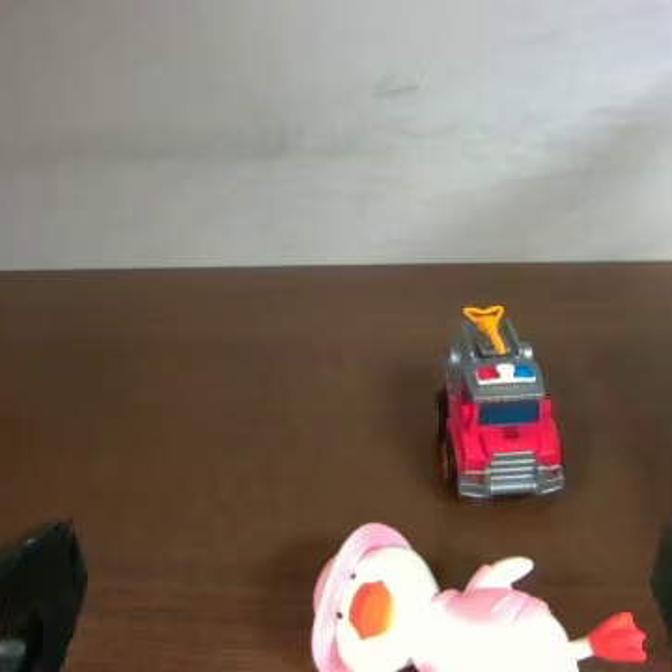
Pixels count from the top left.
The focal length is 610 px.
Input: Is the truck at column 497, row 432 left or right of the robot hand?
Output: Right.
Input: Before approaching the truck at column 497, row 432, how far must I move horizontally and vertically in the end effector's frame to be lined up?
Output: Right: 6.7 centimetres, down: 11.7 centimetres.
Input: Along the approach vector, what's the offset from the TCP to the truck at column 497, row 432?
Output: 20.0 centimetres.
